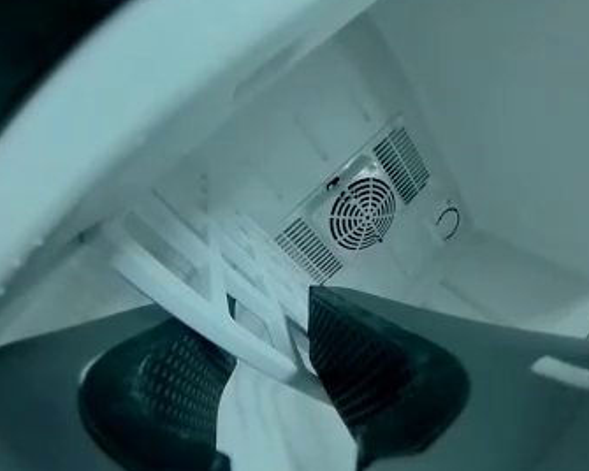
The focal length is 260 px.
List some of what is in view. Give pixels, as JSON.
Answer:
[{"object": "shelf bar", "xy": [210, 289]}]

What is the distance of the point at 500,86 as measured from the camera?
0.16 meters

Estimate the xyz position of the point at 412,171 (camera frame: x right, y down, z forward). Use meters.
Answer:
(0.135, -0.068, 0.285)

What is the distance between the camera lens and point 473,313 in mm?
303

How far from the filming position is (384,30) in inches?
7.84

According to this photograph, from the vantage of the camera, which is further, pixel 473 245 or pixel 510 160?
pixel 473 245

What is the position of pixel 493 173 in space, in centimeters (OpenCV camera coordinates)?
(21.9, -5.6, 25.4)

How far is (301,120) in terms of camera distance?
0.719 ft

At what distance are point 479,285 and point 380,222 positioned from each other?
163 mm

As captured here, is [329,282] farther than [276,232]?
Yes

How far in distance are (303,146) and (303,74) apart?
0.213 ft

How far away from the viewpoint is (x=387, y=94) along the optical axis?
0.771 ft

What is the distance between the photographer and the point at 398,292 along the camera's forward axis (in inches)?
14.32

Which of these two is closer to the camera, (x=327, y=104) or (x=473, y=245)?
(x=327, y=104)

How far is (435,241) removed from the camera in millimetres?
346

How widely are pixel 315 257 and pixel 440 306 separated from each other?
188 mm

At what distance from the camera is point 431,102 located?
24.1cm

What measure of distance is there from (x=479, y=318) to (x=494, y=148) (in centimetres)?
19.7
